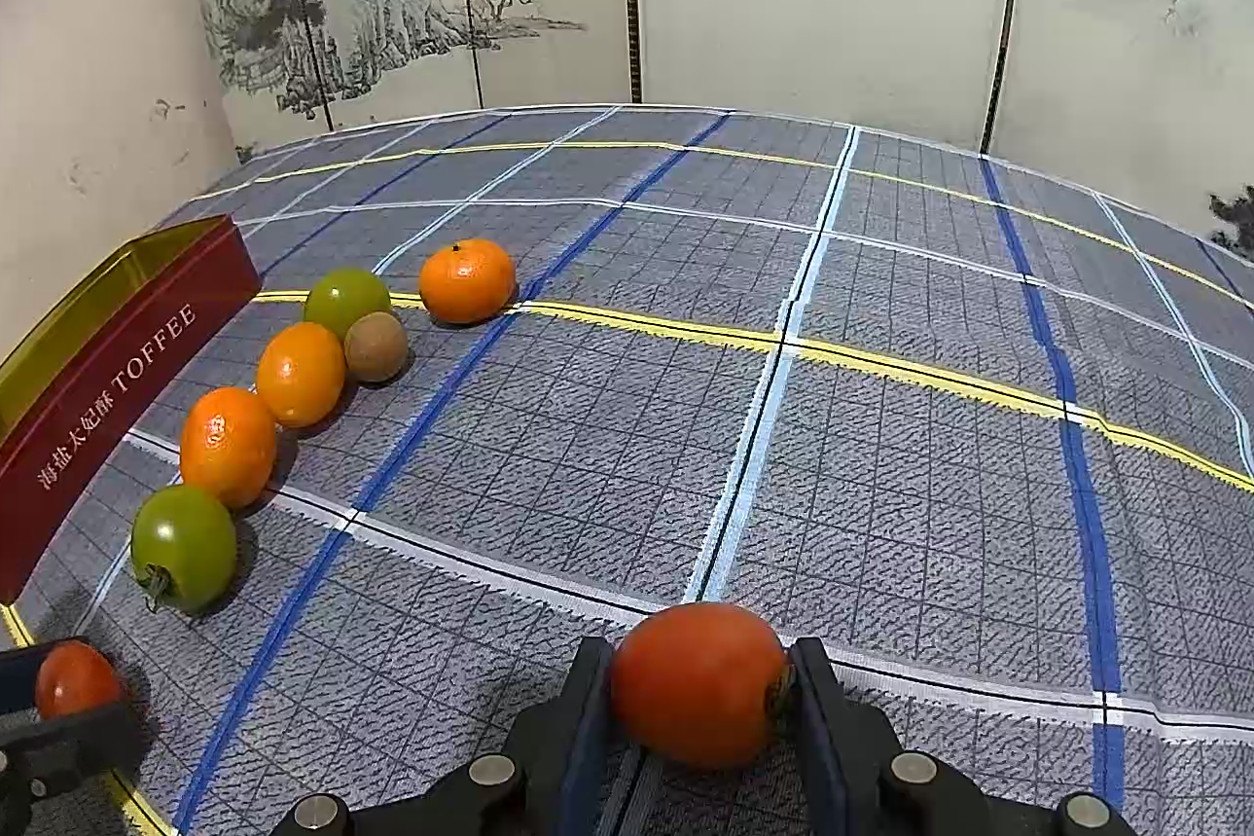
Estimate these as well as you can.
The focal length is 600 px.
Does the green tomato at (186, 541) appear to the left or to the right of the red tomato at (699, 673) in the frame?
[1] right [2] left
[2]

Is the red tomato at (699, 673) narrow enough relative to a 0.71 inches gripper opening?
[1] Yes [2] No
[2]

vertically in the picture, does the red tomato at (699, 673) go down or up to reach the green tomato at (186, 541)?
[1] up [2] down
[1]

